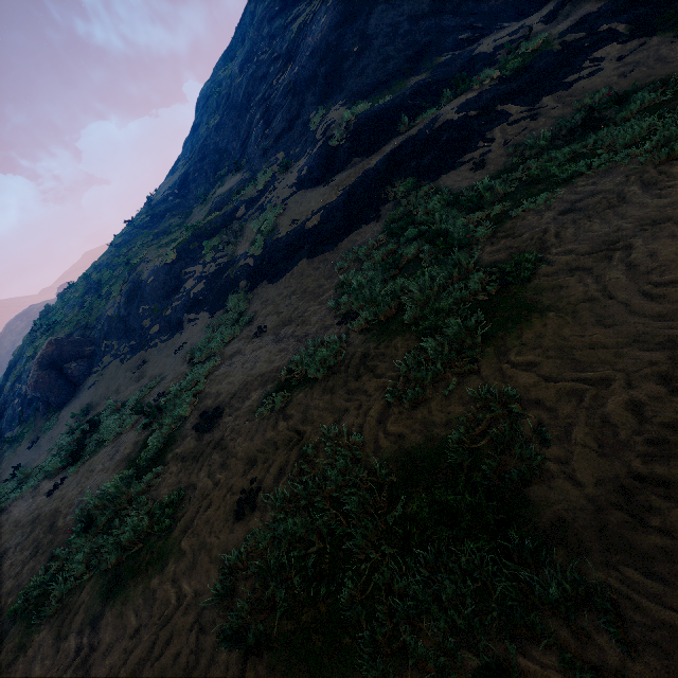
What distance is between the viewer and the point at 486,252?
5.39 meters

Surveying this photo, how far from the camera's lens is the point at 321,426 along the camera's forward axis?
3.92 metres

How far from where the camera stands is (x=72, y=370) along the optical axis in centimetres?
1722

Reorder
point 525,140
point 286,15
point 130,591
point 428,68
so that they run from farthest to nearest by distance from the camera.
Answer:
point 286,15
point 428,68
point 525,140
point 130,591

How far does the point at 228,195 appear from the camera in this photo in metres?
19.3

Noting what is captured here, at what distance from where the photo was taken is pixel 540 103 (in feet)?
28.5

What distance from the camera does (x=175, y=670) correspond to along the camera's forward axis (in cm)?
272

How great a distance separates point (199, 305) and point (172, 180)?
74.1 feet

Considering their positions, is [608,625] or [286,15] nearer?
[608,625]

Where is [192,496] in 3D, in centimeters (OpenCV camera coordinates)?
(-202, 216, 466)

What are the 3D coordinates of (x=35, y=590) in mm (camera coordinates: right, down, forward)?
(-4519, 3746, 5047)

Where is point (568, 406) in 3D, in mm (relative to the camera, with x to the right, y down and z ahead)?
(1750, 513, 2586)

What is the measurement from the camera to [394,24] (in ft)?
47.2

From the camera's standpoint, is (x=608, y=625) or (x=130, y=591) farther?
(x=130, y=591)

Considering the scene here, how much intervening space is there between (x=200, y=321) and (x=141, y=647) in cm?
1189

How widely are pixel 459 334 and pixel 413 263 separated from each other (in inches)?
140

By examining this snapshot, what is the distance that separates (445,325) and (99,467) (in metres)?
8.48

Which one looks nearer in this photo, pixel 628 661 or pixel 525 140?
pixel 628 661

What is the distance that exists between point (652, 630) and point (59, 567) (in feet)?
23.3

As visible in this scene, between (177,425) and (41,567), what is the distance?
9.32 ft

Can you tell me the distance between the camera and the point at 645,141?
5266 millimetres

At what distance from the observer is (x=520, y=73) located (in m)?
9.37

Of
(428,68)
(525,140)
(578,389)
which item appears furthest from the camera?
(428,68)
